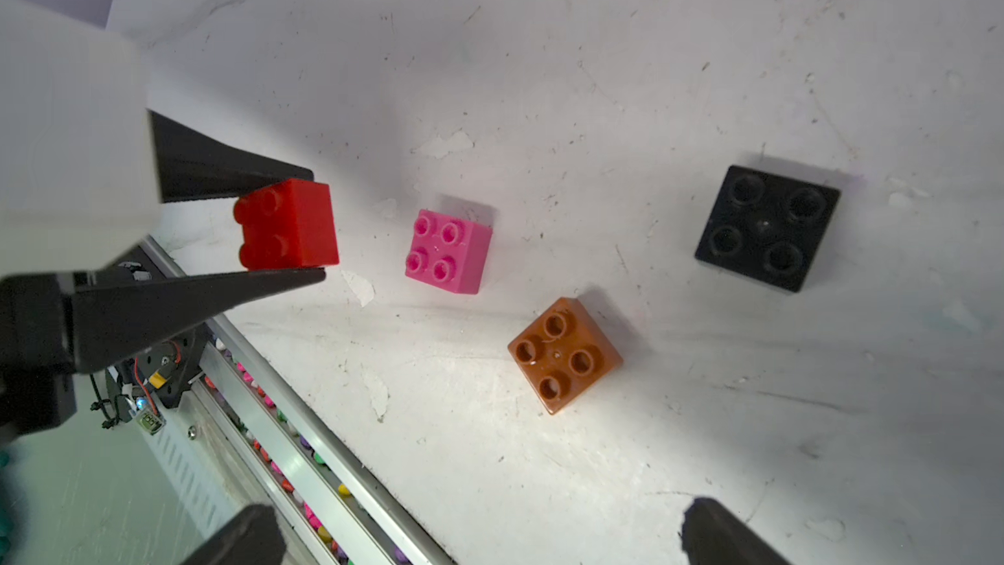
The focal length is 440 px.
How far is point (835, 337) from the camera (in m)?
0.144
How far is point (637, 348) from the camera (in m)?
0.175
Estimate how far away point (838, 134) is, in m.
0.148
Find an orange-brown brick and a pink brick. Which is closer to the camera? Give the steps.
Orange-brown brick: pixel (563, 352), depth ≈ 17.0 cm
Pink brick: pixel (446, 254), depth ≈ 20.1 cm
Depths: 17.0 < 20.1
Closer: orange-brown brick
